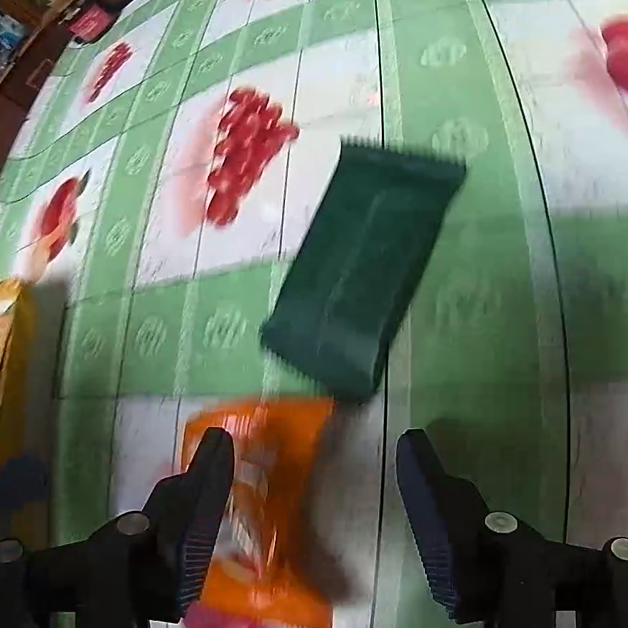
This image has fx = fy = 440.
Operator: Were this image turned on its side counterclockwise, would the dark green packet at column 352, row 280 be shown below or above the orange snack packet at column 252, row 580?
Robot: above
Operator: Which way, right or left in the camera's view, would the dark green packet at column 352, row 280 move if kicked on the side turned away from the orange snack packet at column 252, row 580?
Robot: left
